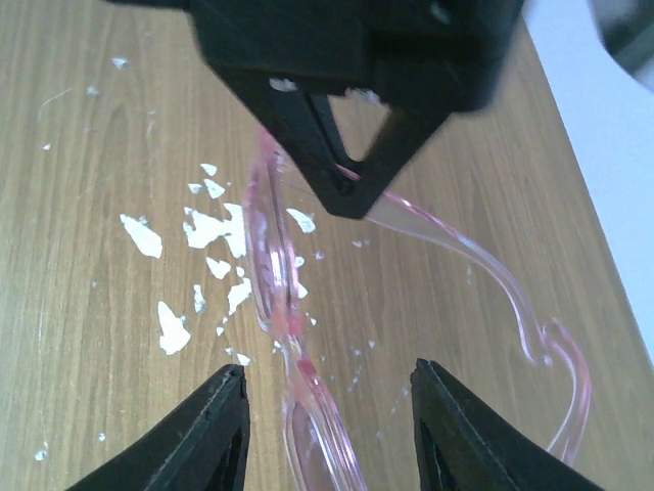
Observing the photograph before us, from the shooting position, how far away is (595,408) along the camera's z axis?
0.401 meters

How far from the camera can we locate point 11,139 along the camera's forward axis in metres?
0.254

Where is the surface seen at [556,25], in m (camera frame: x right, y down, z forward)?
(0.341, -0.333, 0.593)

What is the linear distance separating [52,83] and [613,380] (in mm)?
585

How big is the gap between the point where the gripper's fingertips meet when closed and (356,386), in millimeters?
215

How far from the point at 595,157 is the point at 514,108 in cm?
12.9

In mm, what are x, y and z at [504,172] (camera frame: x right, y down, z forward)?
(208, -88, 471)

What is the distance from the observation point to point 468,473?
0.213ft

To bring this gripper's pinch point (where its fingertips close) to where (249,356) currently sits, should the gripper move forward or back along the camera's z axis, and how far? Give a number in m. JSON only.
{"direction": "forward", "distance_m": 0.176}

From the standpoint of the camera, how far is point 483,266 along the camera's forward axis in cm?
40.1

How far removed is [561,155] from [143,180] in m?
0.525

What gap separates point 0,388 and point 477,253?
1.261 ft

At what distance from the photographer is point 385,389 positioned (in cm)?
30.7

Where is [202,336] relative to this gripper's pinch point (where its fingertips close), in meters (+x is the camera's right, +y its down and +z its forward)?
(-0.083, 0.026, 0.167)

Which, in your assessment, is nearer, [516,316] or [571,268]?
[516,316]

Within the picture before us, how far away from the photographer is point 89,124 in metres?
0.279

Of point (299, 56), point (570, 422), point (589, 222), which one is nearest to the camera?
point (299, 56)

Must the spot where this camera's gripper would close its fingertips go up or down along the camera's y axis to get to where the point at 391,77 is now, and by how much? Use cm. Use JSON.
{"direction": "up", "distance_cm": 6.0}

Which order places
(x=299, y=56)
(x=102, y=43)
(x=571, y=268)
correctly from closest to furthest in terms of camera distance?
1. (x=299, y=56)
2. (x=102, y=43)
3. (x=571, y=268)

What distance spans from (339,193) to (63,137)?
0.760 feet

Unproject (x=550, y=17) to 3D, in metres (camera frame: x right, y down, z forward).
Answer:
(0.337, -0.348, 0.602)

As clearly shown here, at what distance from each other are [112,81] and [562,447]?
49.3 cm

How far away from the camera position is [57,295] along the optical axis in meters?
0.236

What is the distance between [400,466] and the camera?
290 mm

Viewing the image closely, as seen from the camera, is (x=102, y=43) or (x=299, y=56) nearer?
(x=299, y=56)

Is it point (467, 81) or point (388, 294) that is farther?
point (388, 294)

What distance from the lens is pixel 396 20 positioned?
5.5 centimetres
